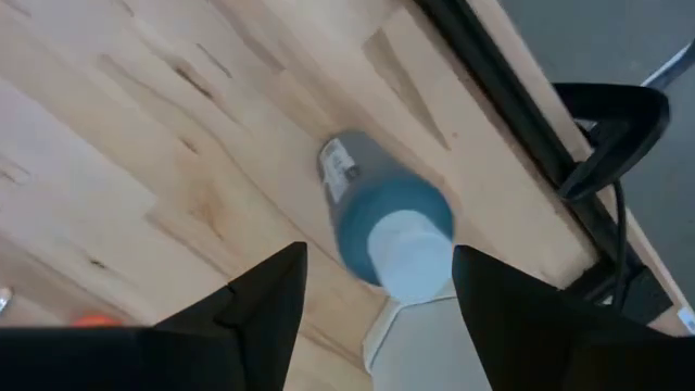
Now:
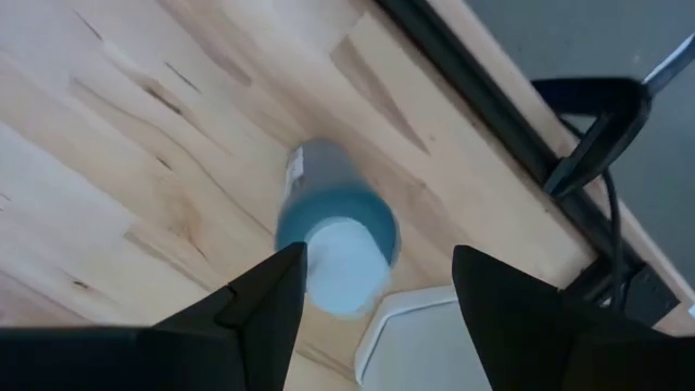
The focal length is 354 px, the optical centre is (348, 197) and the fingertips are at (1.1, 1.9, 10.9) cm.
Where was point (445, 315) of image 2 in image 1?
[455, 309]
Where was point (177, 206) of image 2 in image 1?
[199, 190]
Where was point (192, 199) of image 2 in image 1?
[215, 184]
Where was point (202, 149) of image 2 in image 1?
[229, 134]
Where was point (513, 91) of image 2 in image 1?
[537, 94]
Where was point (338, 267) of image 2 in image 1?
[406, 257]
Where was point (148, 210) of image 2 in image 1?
[169, 192]
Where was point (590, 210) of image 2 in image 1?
[599, 215]
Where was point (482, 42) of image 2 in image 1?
[512, 43]
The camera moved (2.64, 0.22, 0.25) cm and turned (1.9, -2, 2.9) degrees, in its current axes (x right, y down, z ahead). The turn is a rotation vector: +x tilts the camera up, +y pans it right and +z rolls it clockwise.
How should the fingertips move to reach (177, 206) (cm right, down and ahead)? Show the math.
Match in image 1: (199, 190)
Lens distortion: small
With the camera's turn undone = (199, 190) rotated by (-1.9, 2, -2.9) degrees = (213, 209)
Disparity in x = 213 - 177 = 36 px
Pixels from centre = 213 - 348 = -135 px
Depth = (focal length * move right - pixels from centre * move ahead) / disparity = (354 * 2.64 - (-135) * 0.25) / 36 = (934.56 - (-33.75)) / 36 = 968.31 / 36 = 26.9 cm
Right of the camera = (x - centre x) * depth / focal length = (177 - 348) * 26.9 / 354 = -13.0 cm
Down from the camera = (y - centre y) * depth / focal length = (206 - 197) * 26.9 / 354 = 0.7 cm
From the fingertips = (right, down, depth) - fingertips = (-13.0, 0.7, 26.9) - (1.1, 1.9, 10.9) = (-14.1, -1.2, 16.0) cm
Would the fingertips close on that exact spot? no
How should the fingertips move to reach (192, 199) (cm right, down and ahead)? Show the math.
Match in image 1: (215, 184)
Lens distortion: small
With the camera's turn undone = (215, 184) rotated by (-1.9, 2, -2.9) degrees = (229, 202)
Disparity in x = 229 - 192 = 37 px
Pixels from centre = 229 - 348 = -119 px
Depth = (focal length * move right - pixels from centre * move ahead) / disparity = (354 * 2.64 - (-119) * 0.25) / 37 = (934.56 - (-29.75)) / 37 = 964.31 / 37 = 26.1 cm
Right of the camera = (x - centre x) * depth / focal length = (192 - 348) * 26.1 / 354 = -11.5 cm
Down from the camera = (y - centre y) * depth / focal length = (199 - 197) * 26.1 / 354 = 0.1 cm
From the fingertips = (right, down, depth) - fingertips = (-11.5, 0.1, 26.1) - (1.1, 1.9, 10.9) = (-12.6, -1.8, 15.2) cm
Would the fingertips close on that exact spot? no
